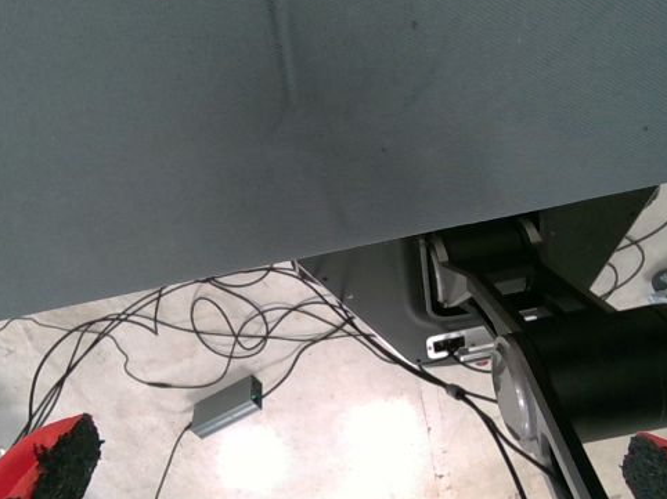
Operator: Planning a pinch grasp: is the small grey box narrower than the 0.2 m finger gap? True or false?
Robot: true
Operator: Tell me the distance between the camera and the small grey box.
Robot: approximately 1.30 m
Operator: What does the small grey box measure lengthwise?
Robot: approximately 0.21 m
